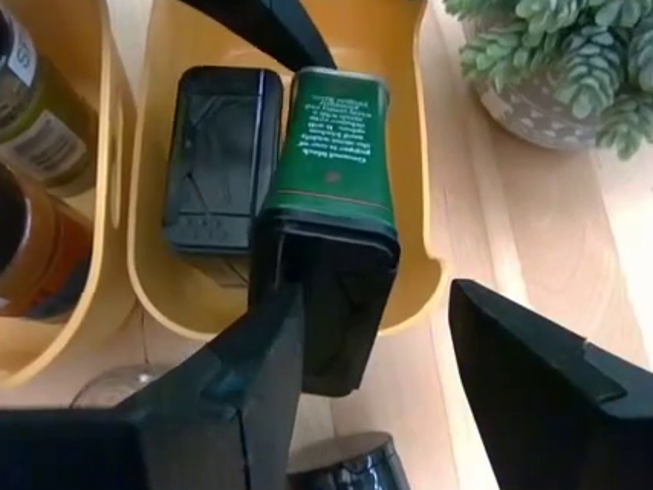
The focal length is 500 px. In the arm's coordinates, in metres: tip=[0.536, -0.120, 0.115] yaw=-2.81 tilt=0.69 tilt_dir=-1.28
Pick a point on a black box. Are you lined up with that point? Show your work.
Black box: at (211, 156)
Going straight down, the gripper lands at: (368, 314)
Gap right in the image ≈ -0.042 m
Gap up in the image ≈ 0.047 m
Image right, in the arm's axes = (cos(yaw), sin(yaw)) = (cos(-2.81), sin(-2.81)) = (-0.946, -0.326)
Image up, in the arm's axes = (-sin(yaw), cos(yaw)) = (0.326, -0.946)
Move = gap right · image right + gap up · image up = -0.042 · (-0.946, -0.326) + 0.047 · (0.326, -0.946) = (0.055, -0.031) m
New position = tip + move = (0.536, -0.120) + (0.055, -0.031) = (0.591, -0.151) m
Length of the move = √(0.055² + (-0.031)²) = 0.063 m
Lined up (within 0.02 m)? 0.063 ≥ 0.02, so no
